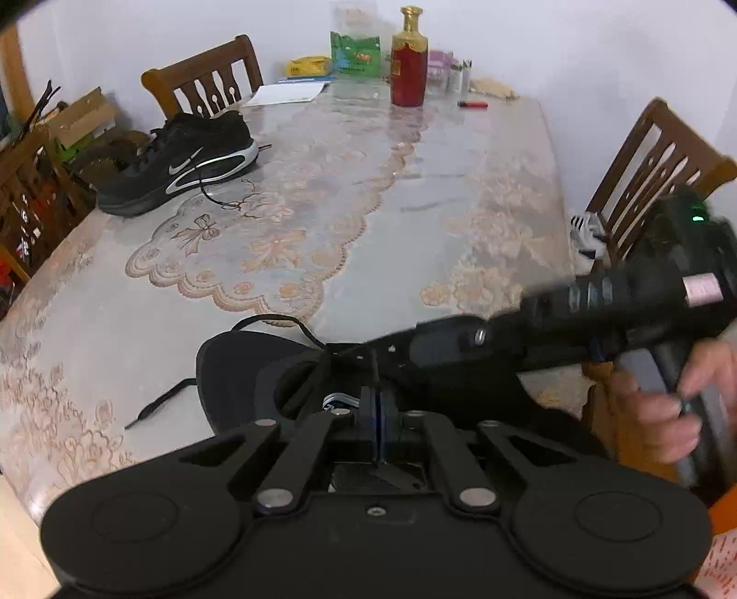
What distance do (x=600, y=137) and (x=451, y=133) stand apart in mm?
686

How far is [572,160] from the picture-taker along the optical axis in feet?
3.084

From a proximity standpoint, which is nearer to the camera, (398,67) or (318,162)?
(318,162)

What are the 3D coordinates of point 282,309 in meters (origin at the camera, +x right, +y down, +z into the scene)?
(-0.093, -0.006, 0.329)

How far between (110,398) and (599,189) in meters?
1.202

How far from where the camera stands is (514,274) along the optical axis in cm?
36.1

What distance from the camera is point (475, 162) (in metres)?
0.518

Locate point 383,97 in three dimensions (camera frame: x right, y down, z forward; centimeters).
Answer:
(1.6, -54.2, 73.2)

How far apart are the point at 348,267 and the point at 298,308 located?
0.072 meters

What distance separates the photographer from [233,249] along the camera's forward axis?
0.384m

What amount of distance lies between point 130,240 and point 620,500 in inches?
22.24

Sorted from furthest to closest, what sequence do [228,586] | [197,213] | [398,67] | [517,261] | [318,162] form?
[398,67], [318,162], [197,213], [517,261], [228,586]

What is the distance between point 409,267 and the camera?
365mm

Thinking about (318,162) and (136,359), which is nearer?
(136,359)

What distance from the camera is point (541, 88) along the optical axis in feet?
2.647

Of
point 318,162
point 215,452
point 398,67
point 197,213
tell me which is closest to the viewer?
point 215,452

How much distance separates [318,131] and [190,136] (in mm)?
264

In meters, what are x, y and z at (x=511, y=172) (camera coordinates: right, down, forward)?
(0.223, -0.239, 0.507)

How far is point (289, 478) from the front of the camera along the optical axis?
67 mm

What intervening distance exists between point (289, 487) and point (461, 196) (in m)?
0.458

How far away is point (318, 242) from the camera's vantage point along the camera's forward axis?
388 millimetres

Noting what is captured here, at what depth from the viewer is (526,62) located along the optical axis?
76.1 centimetres

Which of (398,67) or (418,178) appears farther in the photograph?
(398,67)
